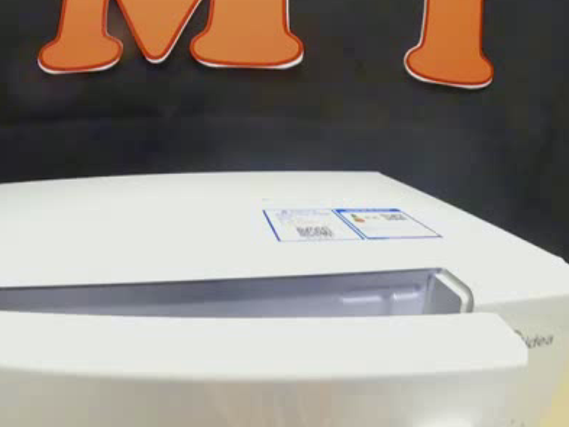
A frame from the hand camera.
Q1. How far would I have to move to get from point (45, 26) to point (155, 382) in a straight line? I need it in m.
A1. 0.626 metres

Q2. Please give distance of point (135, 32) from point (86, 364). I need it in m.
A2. 0.581 metres

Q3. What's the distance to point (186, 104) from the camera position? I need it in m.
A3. 0.612 metres

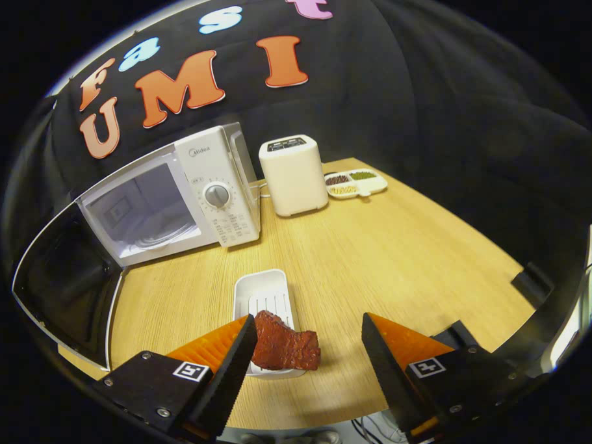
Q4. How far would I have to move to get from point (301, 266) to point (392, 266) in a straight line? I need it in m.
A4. 0.137 metres

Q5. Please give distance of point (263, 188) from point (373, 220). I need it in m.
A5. 0.379 metres

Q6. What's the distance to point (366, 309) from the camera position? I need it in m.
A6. 0.219 metres

